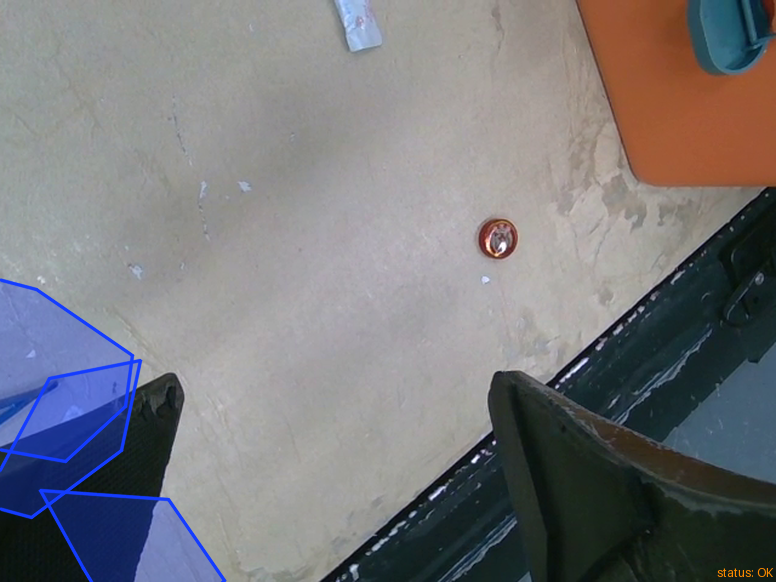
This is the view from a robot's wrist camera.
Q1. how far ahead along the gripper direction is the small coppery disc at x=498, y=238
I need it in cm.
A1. 17

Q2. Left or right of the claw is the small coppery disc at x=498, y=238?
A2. right

